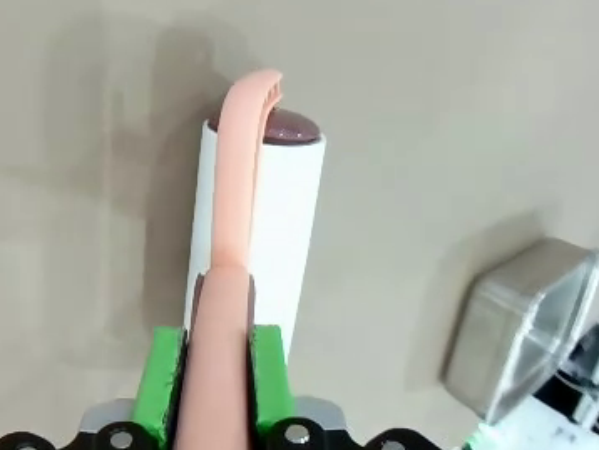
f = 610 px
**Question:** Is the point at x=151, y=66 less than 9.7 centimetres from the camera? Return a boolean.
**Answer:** False

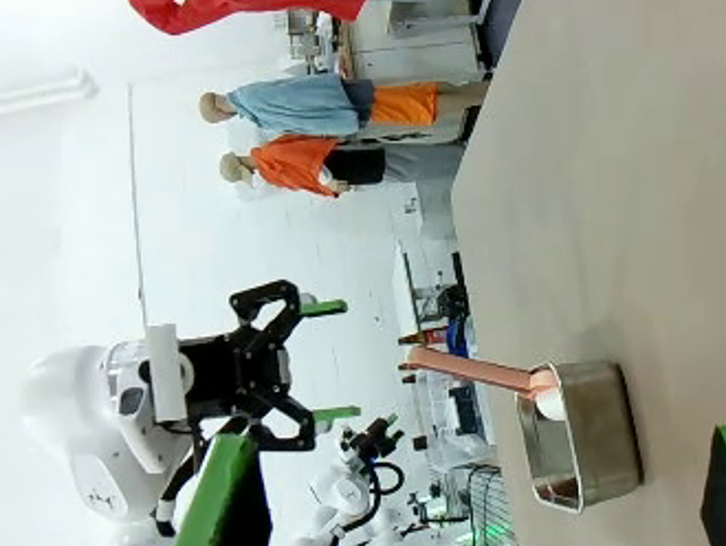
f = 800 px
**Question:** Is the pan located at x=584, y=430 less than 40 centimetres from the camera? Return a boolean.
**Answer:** False

